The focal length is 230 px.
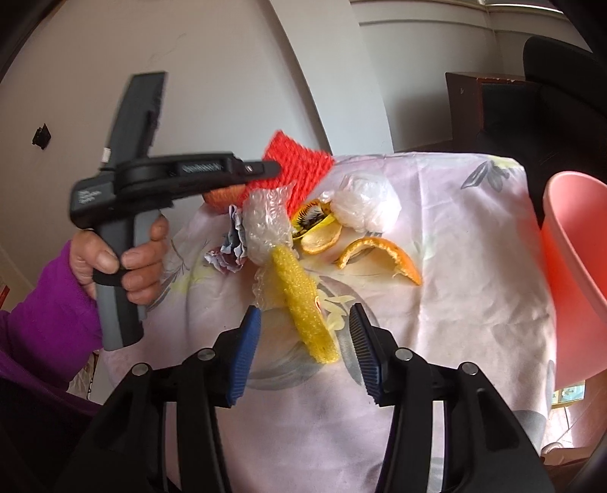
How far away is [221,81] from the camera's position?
2.473ft

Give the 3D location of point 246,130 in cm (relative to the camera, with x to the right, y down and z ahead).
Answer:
(-25.9, -53.4, 92.7)

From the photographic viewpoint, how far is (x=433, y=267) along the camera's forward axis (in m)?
0.176

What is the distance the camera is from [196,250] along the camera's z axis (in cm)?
32.3

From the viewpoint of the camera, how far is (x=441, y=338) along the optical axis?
0.438 ft

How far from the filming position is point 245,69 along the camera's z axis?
0.732 metres

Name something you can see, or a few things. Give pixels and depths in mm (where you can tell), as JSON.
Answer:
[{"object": "crumpled paper scrap", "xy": [231, 243]}, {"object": "crumpled clear plastic wad", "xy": [368, 205]}, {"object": "pink bin", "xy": [577, 266]}, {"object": "bubble-wrap wad", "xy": [266, 228], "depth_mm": 177}, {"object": "yellow foam net", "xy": [304, 303]}]

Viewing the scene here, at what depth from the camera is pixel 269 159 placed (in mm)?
214

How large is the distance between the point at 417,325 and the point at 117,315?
226mm

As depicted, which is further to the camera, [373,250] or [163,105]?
[163,105]

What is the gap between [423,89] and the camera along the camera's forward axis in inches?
35.28

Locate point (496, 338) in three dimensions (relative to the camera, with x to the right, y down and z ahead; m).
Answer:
(0.132, 0.061, 0.112)

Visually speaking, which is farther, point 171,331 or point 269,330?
point 171,331

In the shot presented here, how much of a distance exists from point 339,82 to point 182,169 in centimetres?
85.6

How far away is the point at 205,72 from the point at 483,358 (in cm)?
115.7

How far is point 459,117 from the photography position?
2.092 ft

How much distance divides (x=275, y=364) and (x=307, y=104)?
0.998 meters

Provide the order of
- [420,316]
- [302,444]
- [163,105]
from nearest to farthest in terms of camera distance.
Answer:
[302,444], [420,316], [163,105]
